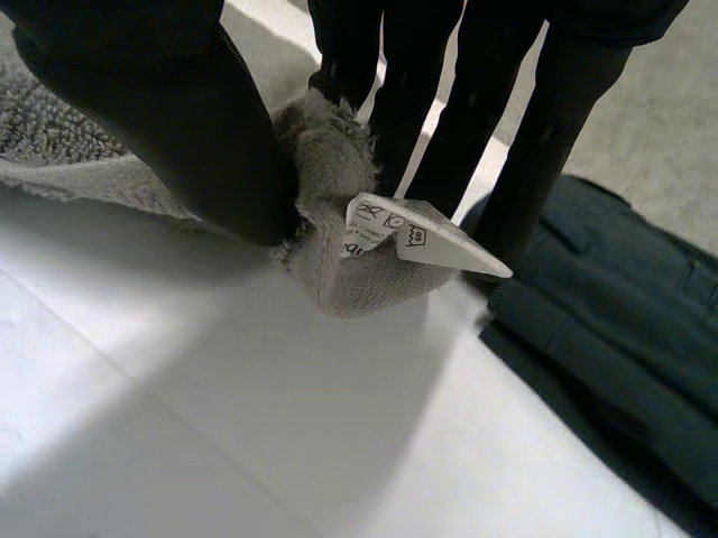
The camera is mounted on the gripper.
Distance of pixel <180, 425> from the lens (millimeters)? In this image, the depth of pixel <180, 425> is roughly 125 millimeters.
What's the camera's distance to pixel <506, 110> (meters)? In this image, the depth of pixel <506, 110> is roughly 0.556 meters.
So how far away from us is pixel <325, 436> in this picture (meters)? Pixel <325, 436> sits 0.142 meters from the camera.
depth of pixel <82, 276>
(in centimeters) In this image, the depth of pixel <82, 276> is roughly 14.1 centimeters.
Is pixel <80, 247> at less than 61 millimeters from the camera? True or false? False
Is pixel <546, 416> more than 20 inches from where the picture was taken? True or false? False
